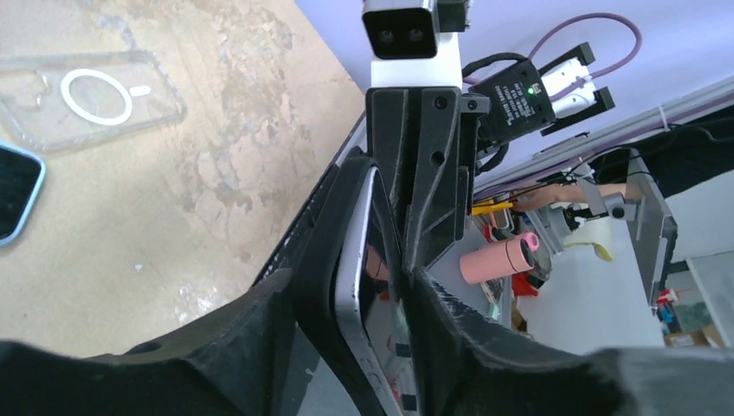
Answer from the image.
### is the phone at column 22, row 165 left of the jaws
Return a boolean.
True

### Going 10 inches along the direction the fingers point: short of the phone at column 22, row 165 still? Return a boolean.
False

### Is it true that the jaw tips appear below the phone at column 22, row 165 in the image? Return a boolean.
True

